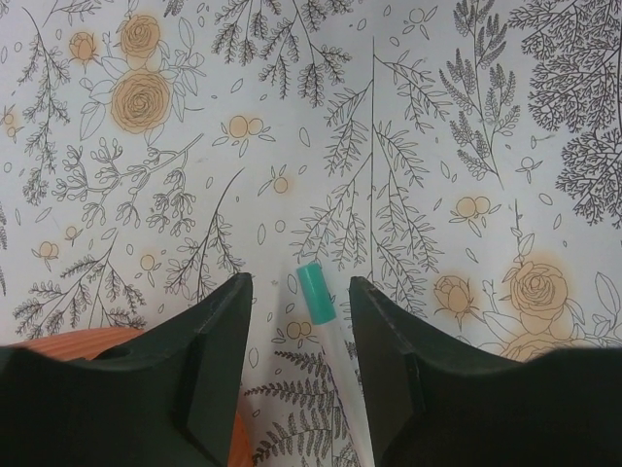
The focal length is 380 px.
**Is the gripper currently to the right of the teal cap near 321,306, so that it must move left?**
no

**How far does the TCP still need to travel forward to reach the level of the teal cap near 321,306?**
1.6 centimeters

